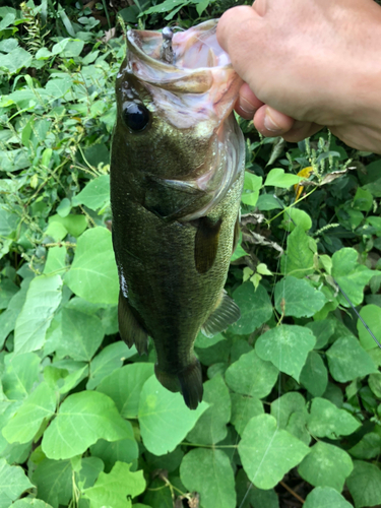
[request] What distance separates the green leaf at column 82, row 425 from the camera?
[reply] 18.7 in
